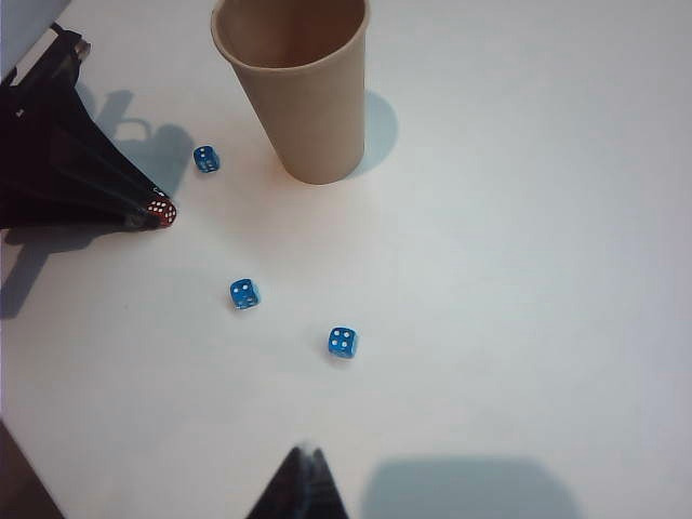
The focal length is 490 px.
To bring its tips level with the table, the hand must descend thirteen centimetres.
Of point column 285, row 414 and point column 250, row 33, point column 250, row 33 is higher.
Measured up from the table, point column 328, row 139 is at four centimetres.
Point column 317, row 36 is six centimetres above the table.
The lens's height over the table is twenty-three centimetres.
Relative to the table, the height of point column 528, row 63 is zero centimetres.
